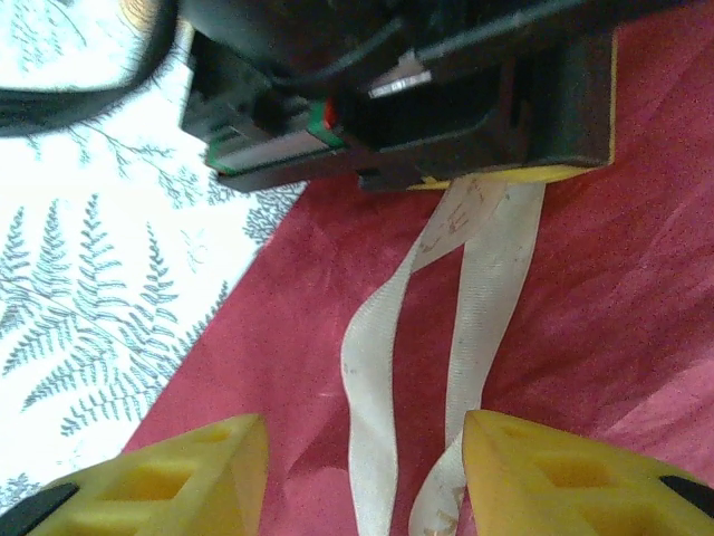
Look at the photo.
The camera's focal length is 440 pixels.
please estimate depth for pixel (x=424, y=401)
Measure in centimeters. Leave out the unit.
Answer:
13.9
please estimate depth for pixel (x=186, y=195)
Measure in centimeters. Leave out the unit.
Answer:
18.1
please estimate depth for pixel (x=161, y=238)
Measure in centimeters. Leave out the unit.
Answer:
18.2
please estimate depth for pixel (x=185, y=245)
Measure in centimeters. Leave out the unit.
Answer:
18.1
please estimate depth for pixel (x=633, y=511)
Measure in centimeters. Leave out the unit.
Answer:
5.9
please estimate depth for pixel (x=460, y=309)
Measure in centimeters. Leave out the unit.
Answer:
13.8
